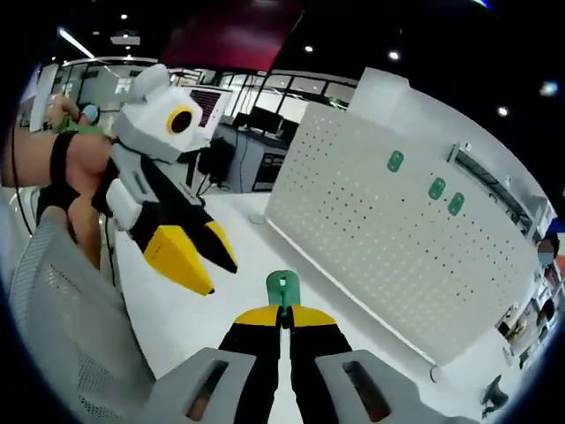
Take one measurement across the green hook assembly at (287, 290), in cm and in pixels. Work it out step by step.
Physical size ≈ 2.5 cm
Edges: (267, 292), (299, 290)
Size in the image = √((299 − 267)² + (292 − 290)²) = 32 px
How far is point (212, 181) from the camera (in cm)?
243.0
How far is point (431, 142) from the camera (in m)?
1.838
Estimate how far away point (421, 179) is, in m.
0.284
